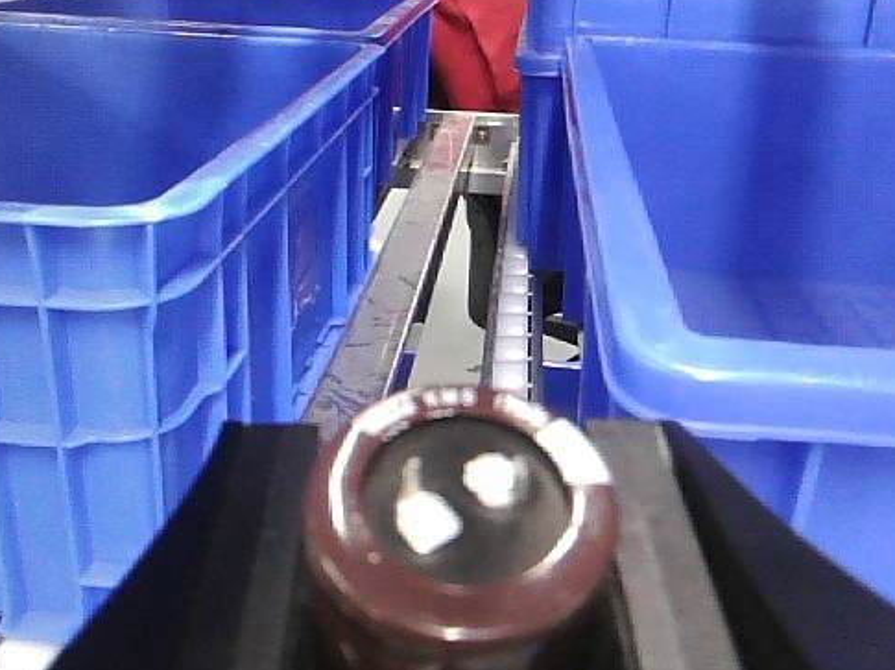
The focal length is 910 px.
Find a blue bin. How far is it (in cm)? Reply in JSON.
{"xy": [113, 255], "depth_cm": 27.7}
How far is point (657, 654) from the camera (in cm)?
7.6
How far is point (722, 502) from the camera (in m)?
0.09
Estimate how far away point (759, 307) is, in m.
0.61
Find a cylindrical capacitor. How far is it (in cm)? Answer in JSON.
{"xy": [462, 508], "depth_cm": 8.6}
